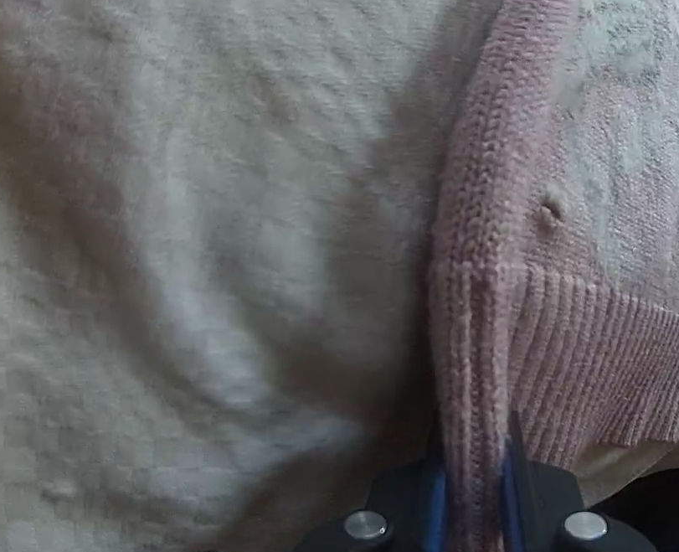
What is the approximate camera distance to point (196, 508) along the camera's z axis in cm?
7.6

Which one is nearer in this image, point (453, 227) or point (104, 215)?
point (104, 215)

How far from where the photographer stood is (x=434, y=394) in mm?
109

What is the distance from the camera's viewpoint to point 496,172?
0.105 meters

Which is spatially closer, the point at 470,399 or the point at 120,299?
the point at 120,299

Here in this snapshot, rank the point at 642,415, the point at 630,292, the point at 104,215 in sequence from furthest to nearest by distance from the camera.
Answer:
the point at 642,415, the point at 630,292, the point at 104,215

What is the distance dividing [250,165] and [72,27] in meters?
0.034

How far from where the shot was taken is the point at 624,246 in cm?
16.1

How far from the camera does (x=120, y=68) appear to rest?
0.054 metres

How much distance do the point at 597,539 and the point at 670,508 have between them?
1.325 feet

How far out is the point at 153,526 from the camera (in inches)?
2.74

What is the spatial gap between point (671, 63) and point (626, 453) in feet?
0.637

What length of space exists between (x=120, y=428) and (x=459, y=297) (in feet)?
0.234

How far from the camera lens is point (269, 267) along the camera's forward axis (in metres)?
0.078

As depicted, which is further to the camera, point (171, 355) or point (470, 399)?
point (470, 399)

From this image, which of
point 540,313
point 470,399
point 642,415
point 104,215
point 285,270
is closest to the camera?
point 104,215

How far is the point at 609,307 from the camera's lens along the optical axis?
15.5 centimetres

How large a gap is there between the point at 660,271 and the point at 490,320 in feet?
0.400

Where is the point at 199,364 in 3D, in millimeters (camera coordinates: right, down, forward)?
(-20, 12, 71)

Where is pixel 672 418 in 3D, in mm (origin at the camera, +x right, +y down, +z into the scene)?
(174, 77, 224)

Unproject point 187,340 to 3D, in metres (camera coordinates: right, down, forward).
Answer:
(-0.021, 0.008, 0.069)

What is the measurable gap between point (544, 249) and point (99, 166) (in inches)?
4.36

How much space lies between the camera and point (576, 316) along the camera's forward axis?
0.453ft
